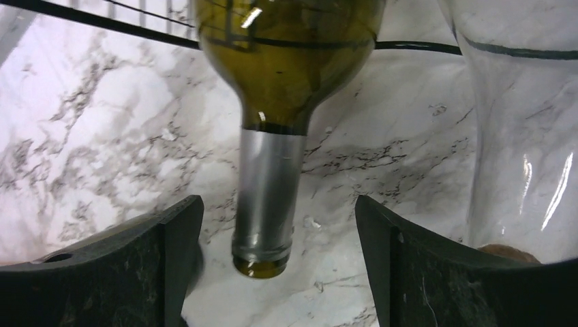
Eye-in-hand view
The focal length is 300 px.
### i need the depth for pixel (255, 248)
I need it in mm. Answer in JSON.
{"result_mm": 131}

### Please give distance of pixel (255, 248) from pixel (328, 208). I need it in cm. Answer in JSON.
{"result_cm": 6.5}

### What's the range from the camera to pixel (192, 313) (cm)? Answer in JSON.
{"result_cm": 24.7}

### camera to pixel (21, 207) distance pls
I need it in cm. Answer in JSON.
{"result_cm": 31.1}

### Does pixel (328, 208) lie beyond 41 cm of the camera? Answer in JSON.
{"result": false}

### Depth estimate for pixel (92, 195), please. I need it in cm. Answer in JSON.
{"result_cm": 26.3}

